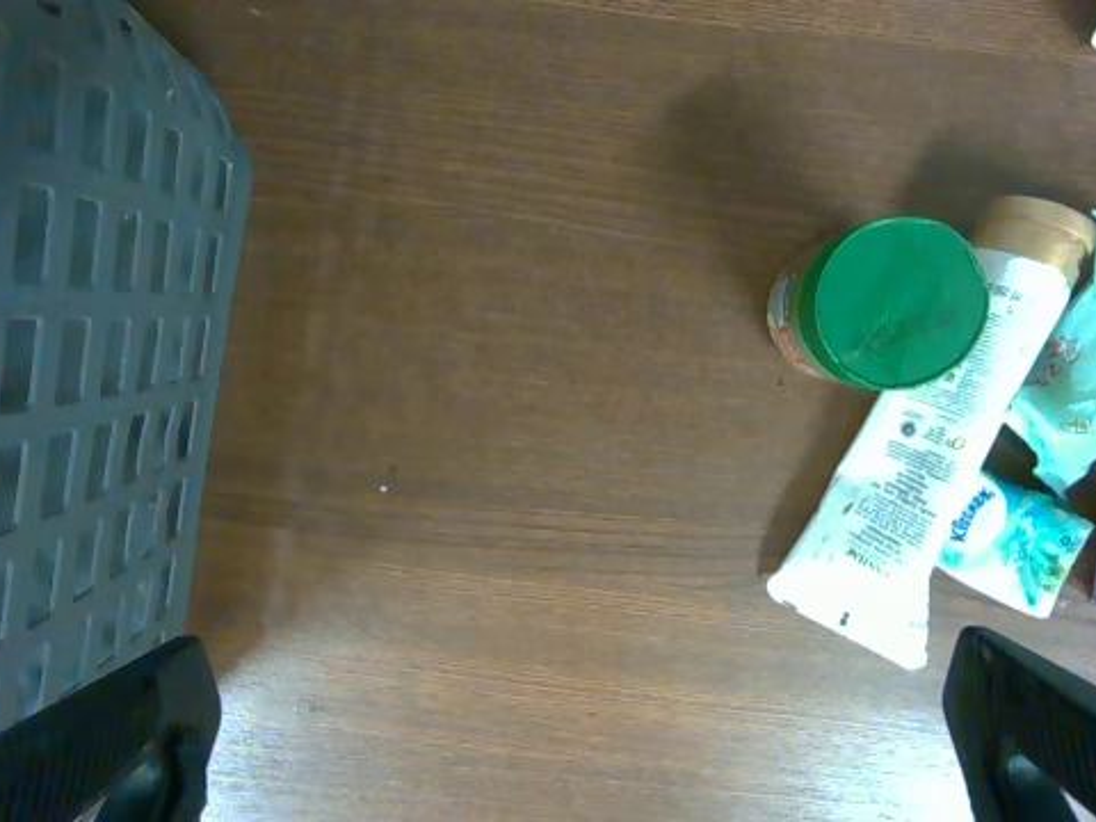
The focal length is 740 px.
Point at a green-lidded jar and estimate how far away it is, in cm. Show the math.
Location: (875, 311)
Opposite edges: (842, 241), (923, 382)
Size in the image = √((923 - 842)² + (382 - 241)²) = 163 px
Real size ≈ 6.1 cm
Depth = focal length · real size / size in the image = 740 · 6.1 / 163 = 27.7 cm
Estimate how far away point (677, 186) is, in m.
0.356
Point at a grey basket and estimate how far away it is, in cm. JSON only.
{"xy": [53, 163], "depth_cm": 20.3}
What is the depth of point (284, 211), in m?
0.360
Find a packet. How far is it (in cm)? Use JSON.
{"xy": [1083, 396], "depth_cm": 32.1}
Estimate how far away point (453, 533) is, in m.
0.375
